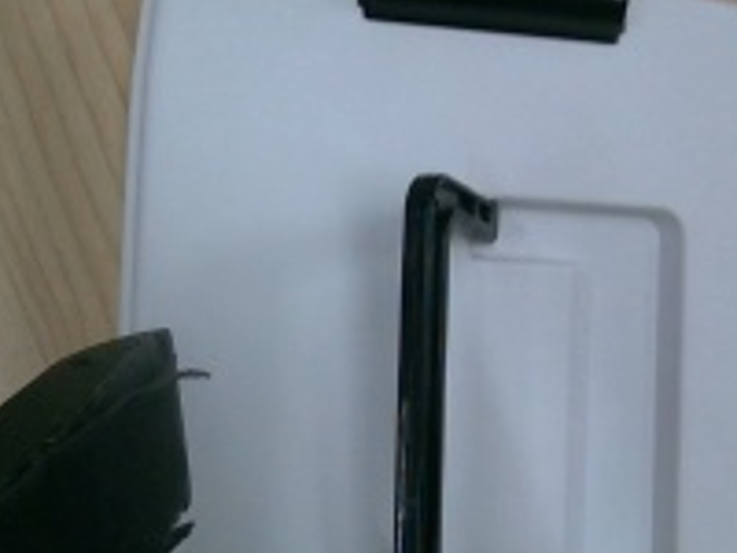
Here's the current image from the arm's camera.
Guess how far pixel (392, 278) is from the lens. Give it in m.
about 0.204 m
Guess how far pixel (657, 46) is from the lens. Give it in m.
about 0.213 m
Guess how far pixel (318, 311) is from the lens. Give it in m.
about 0.202 m
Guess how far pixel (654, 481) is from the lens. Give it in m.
about 0.207 m
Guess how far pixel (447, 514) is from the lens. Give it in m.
about 0.200 m
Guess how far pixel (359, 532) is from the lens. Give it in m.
about 0.198 m
